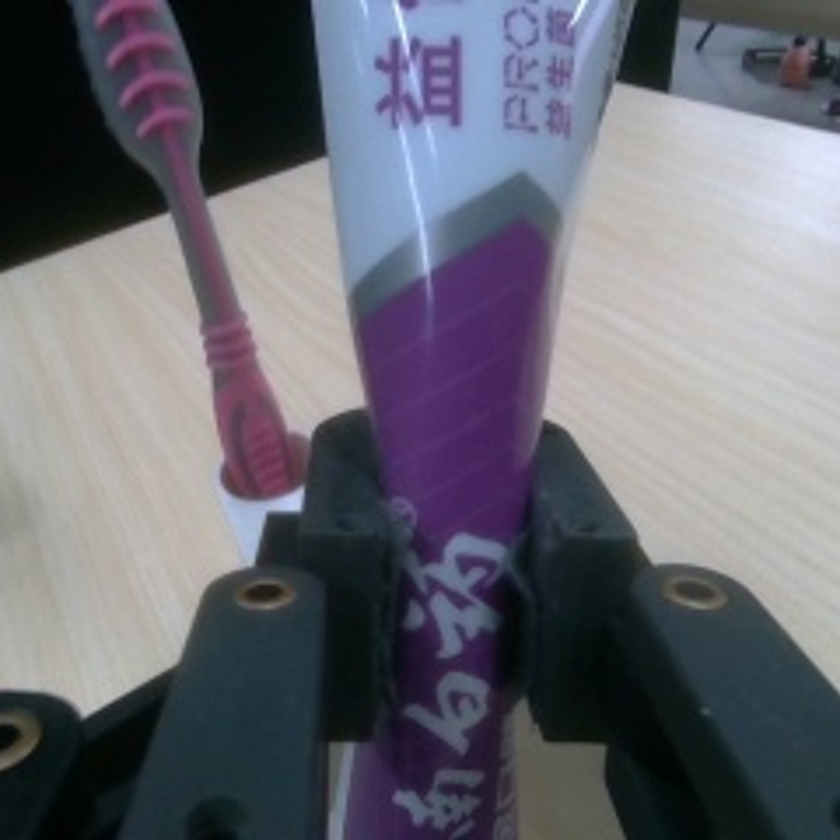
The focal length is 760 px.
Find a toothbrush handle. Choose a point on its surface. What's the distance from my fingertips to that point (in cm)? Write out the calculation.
Where the fingertips would meet: pixel (422, 478), depth ≈ 11.2 cm
Toothbrush handle: pixel (246, 414), depth ≈ 12.8 cm
Forward = object depth − fingertip depth = 12.8 − 11.2 = 1.6 cm
Right of the fingertips ≈ -2.8 cm
Down from the fingertips ≈ -1.0 cm
Straight-line distance = √(forward² + right² + down²) = √(1.6² + (-2.8)² + (-1.0)²) = 3.4 cm
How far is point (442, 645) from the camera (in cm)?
8.4
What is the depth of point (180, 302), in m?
0.39
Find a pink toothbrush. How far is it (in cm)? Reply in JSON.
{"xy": [134, 54], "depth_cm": 9.9}
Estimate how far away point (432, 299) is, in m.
0.08
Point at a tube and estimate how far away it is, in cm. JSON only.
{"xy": [463, 78], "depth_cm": 7.2}
